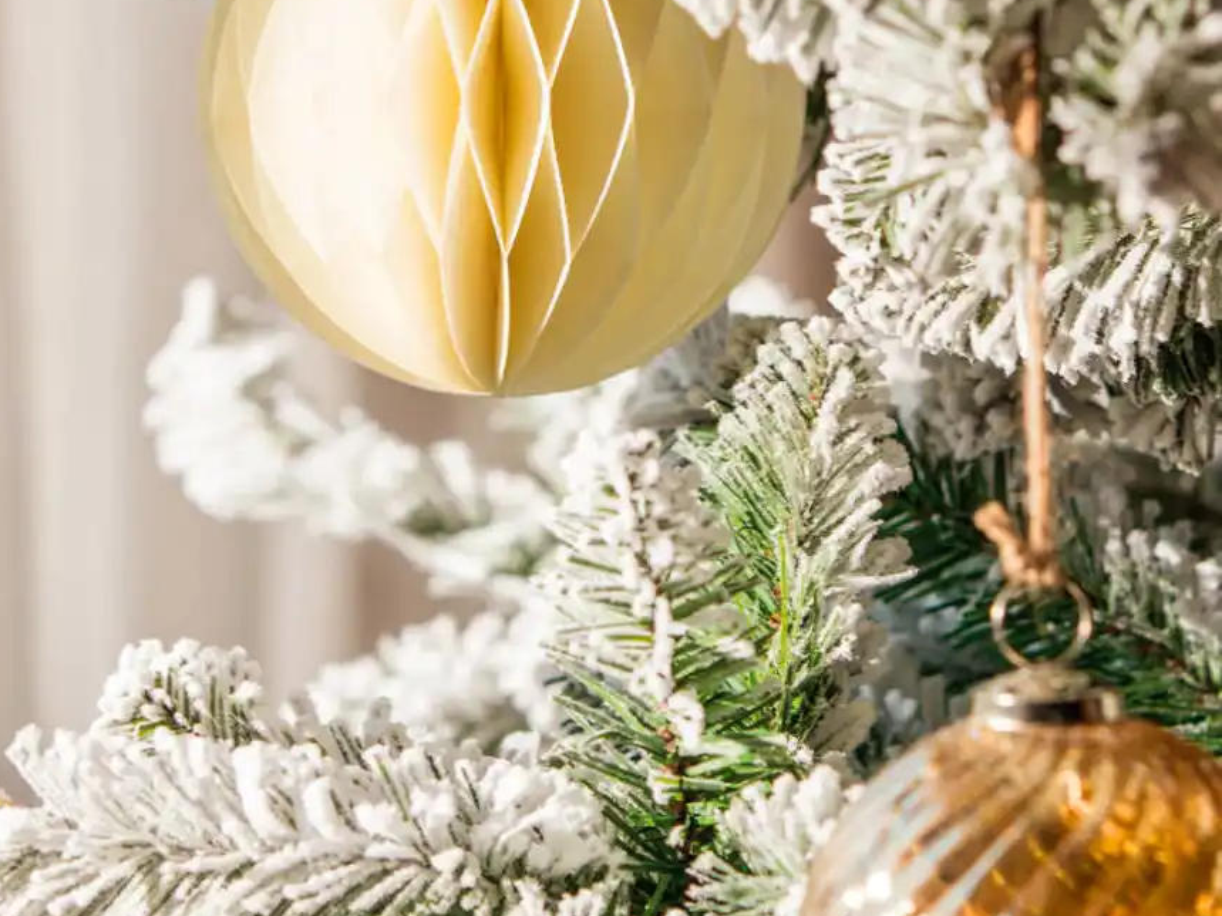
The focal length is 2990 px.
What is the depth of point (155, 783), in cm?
45.4
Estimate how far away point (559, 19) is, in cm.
48.4
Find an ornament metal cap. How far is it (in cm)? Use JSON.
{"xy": [1044, 699], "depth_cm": 38.3}
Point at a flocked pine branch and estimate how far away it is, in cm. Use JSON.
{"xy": [229, 862], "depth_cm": 44.3}
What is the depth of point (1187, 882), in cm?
37.9
